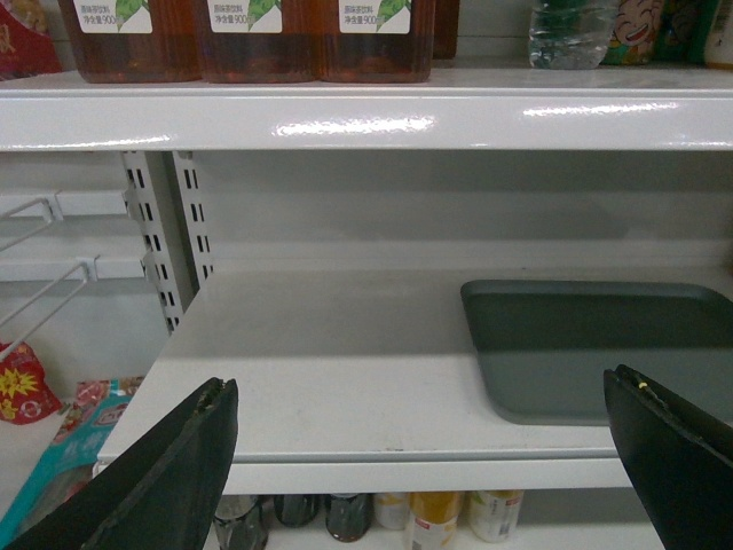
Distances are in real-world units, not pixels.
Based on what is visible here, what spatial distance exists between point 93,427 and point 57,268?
0.230m

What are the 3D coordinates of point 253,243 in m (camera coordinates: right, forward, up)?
(-0.171, 0.638, 0.058)

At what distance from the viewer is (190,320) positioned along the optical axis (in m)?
0.561

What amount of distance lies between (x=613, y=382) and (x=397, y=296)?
0.501 m

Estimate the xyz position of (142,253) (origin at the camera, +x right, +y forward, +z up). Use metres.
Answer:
(-0.321, 0.629, 0.043)

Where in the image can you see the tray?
(607, 343)

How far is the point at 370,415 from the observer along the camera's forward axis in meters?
0.427

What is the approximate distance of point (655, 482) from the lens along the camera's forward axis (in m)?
0.086

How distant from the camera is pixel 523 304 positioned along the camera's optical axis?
624 mm

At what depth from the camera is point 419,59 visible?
263 millimetres

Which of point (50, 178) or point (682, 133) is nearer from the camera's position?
point (682, 133)

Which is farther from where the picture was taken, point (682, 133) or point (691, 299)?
point (691, 299)

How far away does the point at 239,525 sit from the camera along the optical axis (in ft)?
1.768

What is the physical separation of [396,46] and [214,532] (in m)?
0.583

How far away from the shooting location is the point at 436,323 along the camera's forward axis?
54.7cm

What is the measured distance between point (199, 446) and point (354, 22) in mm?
240

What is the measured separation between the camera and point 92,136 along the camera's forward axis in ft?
0.746

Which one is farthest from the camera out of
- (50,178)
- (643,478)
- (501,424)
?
(50,178)
